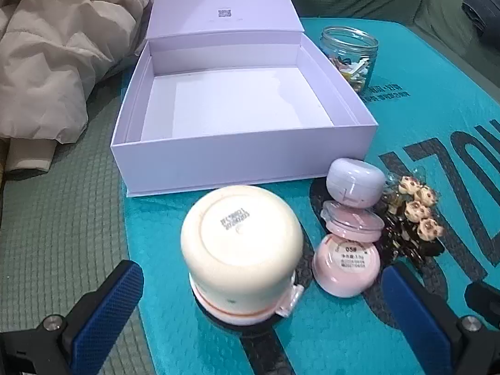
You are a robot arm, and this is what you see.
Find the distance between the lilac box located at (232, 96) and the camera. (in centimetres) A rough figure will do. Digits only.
34

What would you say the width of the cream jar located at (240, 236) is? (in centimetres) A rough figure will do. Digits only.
5

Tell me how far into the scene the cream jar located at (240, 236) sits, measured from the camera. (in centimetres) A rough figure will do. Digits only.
11

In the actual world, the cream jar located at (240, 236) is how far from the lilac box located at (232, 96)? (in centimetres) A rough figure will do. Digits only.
26

